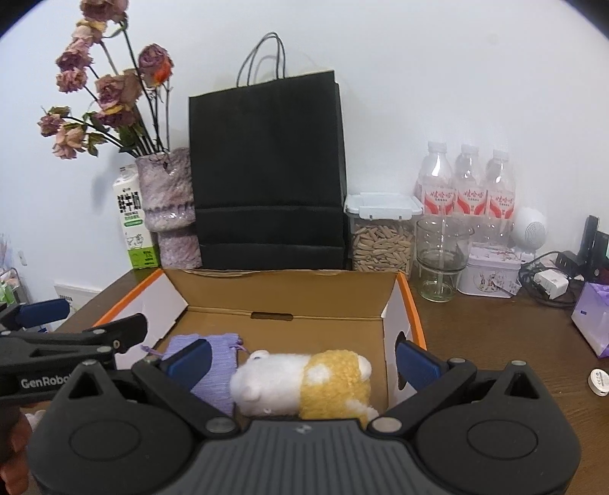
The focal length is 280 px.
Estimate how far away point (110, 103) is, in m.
0.300
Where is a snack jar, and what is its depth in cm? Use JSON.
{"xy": [383, 221], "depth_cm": 40.5}
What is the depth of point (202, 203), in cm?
45.4
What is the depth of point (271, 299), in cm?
37.3
